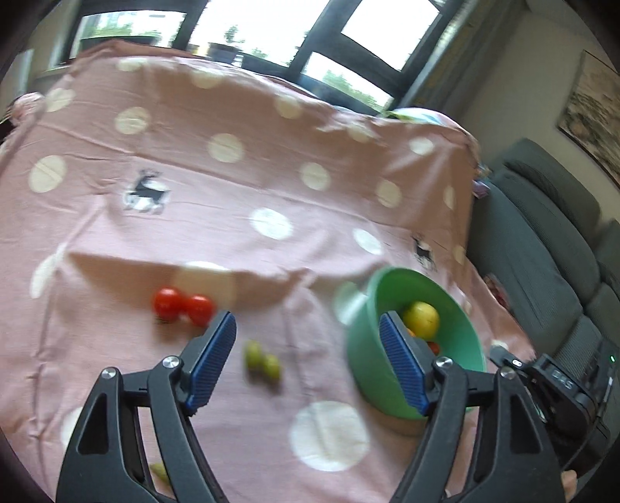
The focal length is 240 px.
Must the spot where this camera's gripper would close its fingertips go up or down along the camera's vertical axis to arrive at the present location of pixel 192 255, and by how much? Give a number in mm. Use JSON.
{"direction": "up", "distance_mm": 32}

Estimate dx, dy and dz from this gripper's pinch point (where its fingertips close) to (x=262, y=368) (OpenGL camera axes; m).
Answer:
(-0.042, -0.066, -0.057)

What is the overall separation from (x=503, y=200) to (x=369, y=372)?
853mm

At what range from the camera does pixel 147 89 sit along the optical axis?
0.29 meters

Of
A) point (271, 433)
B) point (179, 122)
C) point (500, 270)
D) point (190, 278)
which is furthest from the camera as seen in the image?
point (500, 270)

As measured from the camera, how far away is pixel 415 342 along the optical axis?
0.288 ft

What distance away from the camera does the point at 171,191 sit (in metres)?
0.28

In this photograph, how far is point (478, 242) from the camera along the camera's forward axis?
1.995 feet

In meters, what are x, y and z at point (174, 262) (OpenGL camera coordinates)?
(-0.129, -0.009, -0.198)

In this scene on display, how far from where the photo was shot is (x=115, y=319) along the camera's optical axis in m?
0.15

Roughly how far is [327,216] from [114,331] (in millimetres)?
381

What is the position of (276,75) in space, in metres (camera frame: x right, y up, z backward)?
(-0.162, 0.838, -0.883)

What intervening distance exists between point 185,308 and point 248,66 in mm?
1162

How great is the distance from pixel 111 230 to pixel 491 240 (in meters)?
0.89

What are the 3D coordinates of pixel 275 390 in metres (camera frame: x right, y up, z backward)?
(-0.031, -0.121, -0.183)

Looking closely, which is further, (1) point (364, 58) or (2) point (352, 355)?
(1) point (364, 58)

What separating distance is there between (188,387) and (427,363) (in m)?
0.09

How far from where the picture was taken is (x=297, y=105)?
1.517 feet

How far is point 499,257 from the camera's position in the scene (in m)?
0.56

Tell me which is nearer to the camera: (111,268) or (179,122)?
(111,268)

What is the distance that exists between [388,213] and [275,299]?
0.40 metres

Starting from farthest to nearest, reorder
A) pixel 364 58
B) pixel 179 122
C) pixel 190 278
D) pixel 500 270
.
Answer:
1. pixel 364 58
2. pixel 500 270
3. pixel 179 122
4. pixel 190 278

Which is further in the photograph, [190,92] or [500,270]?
[500,270]

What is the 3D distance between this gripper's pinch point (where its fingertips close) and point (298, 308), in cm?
10.8

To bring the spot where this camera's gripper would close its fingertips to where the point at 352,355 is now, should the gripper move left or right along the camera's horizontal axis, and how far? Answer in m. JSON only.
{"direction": "right", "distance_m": 0.041}

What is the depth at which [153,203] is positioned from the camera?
0.25 m

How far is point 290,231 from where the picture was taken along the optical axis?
36.0cm
